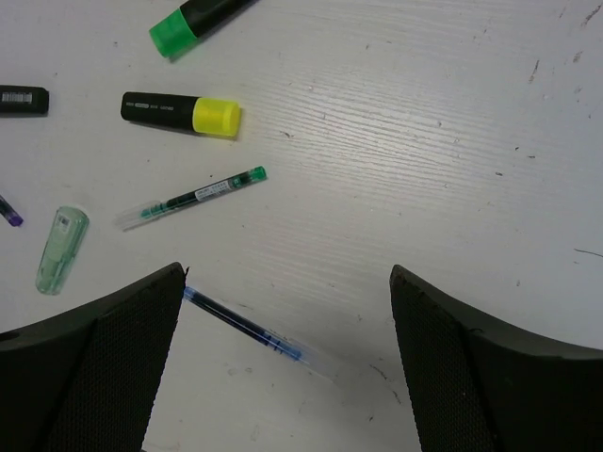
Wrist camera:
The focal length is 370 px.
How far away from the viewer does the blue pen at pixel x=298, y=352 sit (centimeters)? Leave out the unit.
28.2
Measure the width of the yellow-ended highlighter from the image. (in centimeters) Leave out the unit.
2.6
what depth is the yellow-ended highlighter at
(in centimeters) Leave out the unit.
28.2
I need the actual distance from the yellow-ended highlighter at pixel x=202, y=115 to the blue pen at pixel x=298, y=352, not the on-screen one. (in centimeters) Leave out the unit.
19.6
